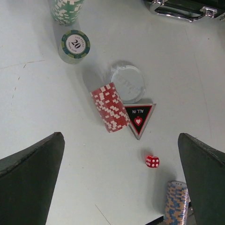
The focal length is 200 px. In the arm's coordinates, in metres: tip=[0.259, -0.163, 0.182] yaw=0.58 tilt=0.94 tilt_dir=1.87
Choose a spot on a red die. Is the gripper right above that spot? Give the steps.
Red die: at (152, 161)
Going straight down, the gripper lands at: (80, 125)
Gap right in the picture ≈ 0.120 m
Gap up in the picture ≈ -0.067 m
Picture right, in the arm's axes = (cos(yaw), sin(yaw)) = (cos(0.58), sin(0.58)) = (0.836, 0.548)
Picture up, in the arm's axes = (-sin(yaw), cos(yaw)) = (-0.548, 0.836)
Move = gap right * picture right + gap up * picture up = 0.120 * (0.836, 0.548) + (-0.067) * (-0.548, 0.836) = (0.137, 0.010) m
New position = tip + move = (0.259, -0.163) + (0.137, 0.010) = (0.396, -0.153) m
Length of the move = sqrt(0.137^2 + 0.010^2) = 0.137 m
Lined up (within 0.02 m)? 0.137 >= 0.02, so no
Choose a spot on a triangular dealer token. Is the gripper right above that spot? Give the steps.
Triangular dealer token: at (139, 117)
Going straight down, the gripper lands at: (80, 125)
Gap right in the picture ≈ 0.098 m
Gap up in the picture ≈ 0.010 m
Picture right, in the arm's axes = (cos(yaw), sin(yaw)) = (cos(0.58), sin(0.58)) = (0.836, 0.548)
Picture up, in the arm's axes = (-sin(yaw), cos(yaw)) = (-0.548, 0.836)
Move = gap right * picture right + gap up * picture up = 0.098 * (0.836, 0.548) + 0.010 * (-0.548, 0.836) = (0.076, 0.062) m
New position = tip + move = (0.259, -0.163) + (0.076, 0.062) = (0.335, -0.101) m
Length of the move = sqrt(0.076^2 + 0.062^2) = 0.098 m
Lined up (within 0.02 m)? 0.098 >= 0.02, so no
